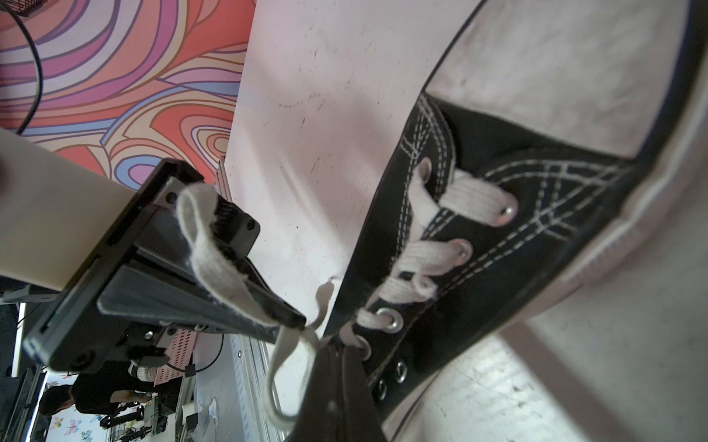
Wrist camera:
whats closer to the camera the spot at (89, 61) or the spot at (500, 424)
spot at (500, 424)
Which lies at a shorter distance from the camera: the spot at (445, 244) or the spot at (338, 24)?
spot at (445, 244)
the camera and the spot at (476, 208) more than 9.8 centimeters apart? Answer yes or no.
No
